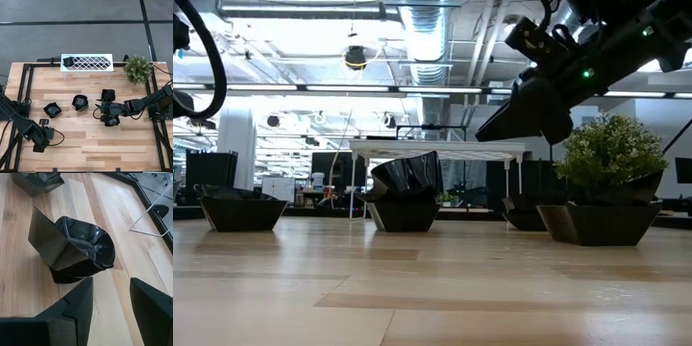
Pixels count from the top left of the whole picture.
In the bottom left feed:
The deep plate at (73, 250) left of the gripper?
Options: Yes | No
Yes
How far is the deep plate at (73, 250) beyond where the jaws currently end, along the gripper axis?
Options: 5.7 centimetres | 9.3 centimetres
5.7 centimetres
